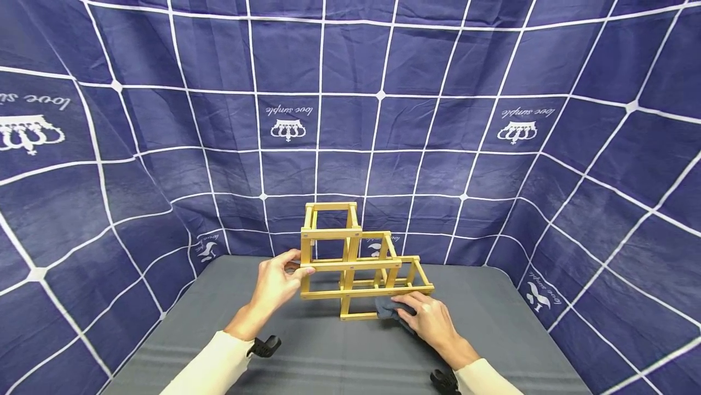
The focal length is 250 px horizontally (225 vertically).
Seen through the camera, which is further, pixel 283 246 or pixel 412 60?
pixel 283 246

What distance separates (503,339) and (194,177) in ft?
3.126

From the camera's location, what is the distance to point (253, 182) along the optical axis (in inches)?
27.99

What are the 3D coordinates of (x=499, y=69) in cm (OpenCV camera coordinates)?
(35.2, -34.4, 61.2)

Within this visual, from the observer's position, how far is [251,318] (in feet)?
1.426

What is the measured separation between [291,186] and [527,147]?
0.654m

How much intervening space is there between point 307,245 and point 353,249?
0.102 m

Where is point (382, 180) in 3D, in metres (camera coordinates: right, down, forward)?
(0.082, -0.057, 0.745)

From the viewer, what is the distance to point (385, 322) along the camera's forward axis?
0.641 metres

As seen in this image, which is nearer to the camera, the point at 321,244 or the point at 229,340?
the point at 229,340

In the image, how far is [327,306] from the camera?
696 mm

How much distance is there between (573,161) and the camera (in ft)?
1.881

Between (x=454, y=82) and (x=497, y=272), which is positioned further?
(x=497, y=272)

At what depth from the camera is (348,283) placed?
610mm

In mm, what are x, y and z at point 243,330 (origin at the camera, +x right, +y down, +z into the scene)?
(-185, 246, 419)

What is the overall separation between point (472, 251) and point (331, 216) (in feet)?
1.638

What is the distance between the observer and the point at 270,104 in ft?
2.003

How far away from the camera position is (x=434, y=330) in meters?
0.517

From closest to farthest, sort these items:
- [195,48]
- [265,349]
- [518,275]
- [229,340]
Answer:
[229,340] → [265,349] → [195,48] → [518,275]

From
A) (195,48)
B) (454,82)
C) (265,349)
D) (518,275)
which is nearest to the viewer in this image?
(265,349)

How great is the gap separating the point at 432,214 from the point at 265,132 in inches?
22.13

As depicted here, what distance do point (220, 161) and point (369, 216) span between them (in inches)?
18.17

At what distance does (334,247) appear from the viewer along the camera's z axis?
91.0 cm
